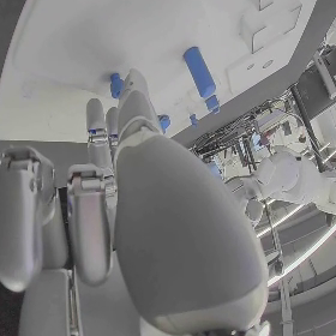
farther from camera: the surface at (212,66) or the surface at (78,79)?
surface at (212,66)
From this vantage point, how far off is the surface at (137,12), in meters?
0.093
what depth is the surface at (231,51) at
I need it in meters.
0.180
